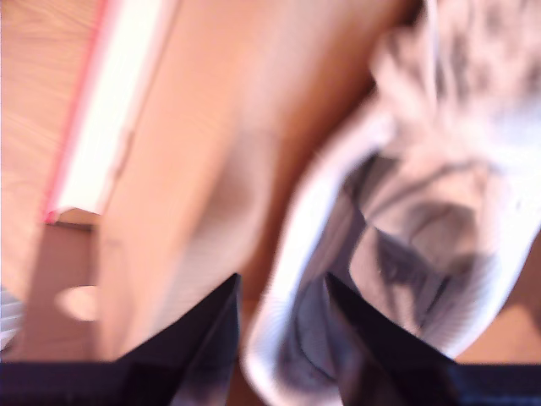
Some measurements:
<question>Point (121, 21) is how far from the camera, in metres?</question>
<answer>0.259 m</answer>
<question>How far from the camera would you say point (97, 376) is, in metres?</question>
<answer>0.055 m</answer>
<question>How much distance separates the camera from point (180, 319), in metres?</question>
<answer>0.097 m</answer>
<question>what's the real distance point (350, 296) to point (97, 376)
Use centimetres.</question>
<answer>7.3 cm</answer>
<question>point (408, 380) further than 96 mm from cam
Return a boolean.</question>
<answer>false</answer>
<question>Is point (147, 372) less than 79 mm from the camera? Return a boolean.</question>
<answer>true</answer>
